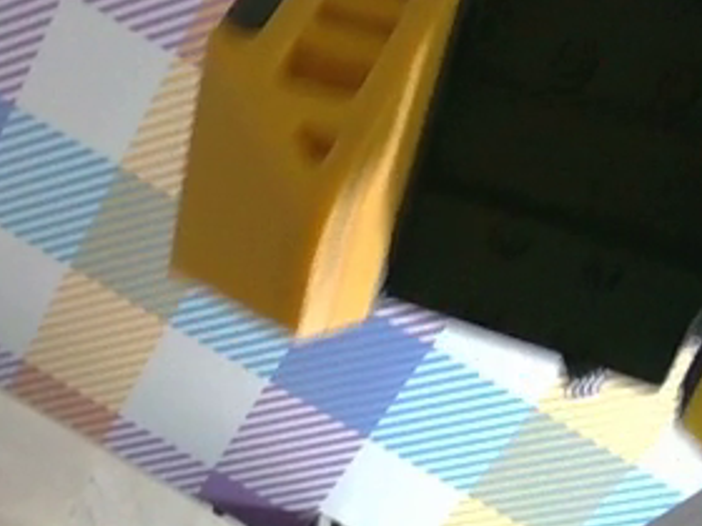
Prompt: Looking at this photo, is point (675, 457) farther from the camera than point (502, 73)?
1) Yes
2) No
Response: 1

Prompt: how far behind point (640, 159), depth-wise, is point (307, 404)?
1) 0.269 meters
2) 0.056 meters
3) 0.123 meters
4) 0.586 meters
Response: 4

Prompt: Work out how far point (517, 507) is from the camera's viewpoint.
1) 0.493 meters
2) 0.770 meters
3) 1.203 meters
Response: 2

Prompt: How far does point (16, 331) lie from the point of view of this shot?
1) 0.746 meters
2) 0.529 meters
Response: 1

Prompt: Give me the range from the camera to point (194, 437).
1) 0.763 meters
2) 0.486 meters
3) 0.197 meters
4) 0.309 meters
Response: 1

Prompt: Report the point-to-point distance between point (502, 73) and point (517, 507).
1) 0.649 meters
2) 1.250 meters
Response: 1

